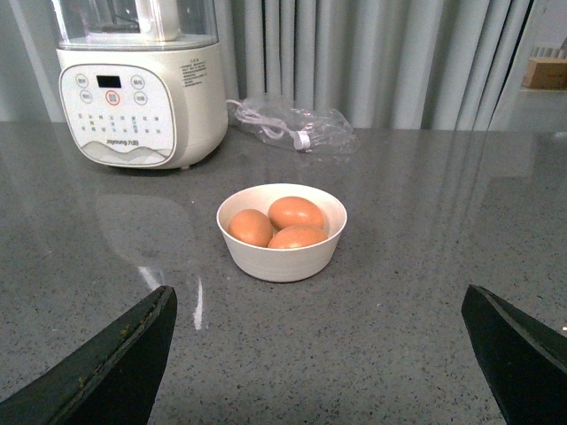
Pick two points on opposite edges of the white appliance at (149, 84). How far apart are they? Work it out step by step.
Physical size ≈ 21.3 cm
Opposite edges: (59, 84), (222, 84)
Size in pixels = 222 - 59 = 163 px
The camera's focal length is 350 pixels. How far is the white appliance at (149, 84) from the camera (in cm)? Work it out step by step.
Distance = focal length × physical size / size in pixels = 350 × 21.3 / 163 = 45.7 cm
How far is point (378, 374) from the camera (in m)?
0.23
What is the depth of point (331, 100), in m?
0.70
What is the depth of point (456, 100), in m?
0.69
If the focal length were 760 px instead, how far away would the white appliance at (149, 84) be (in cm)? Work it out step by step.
Distance = focal length × physical size / size in pixels = 760 × 21.3 / 163 = 99.3 cm
